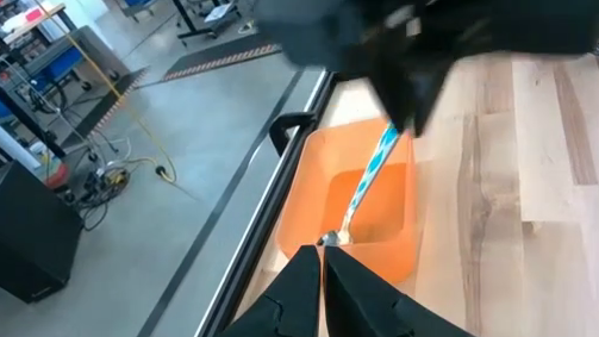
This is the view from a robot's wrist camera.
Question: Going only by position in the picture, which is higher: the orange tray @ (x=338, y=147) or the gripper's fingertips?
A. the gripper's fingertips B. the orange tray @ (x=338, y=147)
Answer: B. the orange tray @ (x=338, y=147)

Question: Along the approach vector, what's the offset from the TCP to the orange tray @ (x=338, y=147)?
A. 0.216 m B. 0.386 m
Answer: B. 0.386 m

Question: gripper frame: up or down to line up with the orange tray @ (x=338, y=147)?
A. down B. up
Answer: A. down

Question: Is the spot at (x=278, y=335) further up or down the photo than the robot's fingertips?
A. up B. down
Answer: B. down

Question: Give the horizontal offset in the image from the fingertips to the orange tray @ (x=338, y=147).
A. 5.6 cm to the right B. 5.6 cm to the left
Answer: A. 5.6 cm to the right

